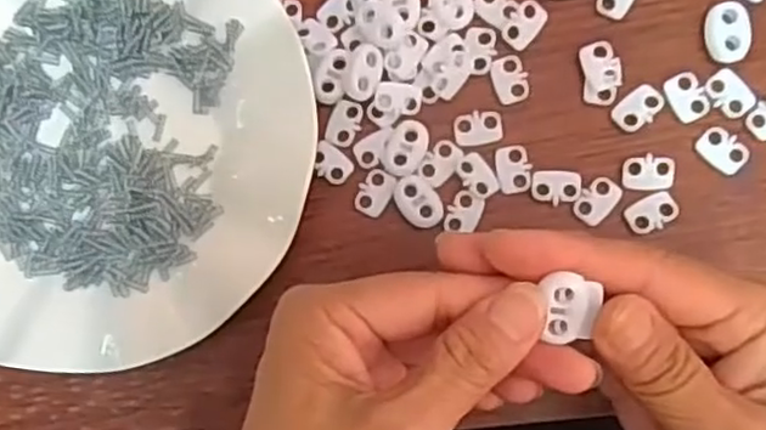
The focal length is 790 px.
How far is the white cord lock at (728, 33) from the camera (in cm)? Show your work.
Opposite edges: (727, 1), (727, 65)
Actual size ≈ 2.5 cm
Size in pixels = 65 - 1 = 64 px
Depth = focal length × actual size / size in pixels = 790 × 2.5 / 64 = 30.9 cm
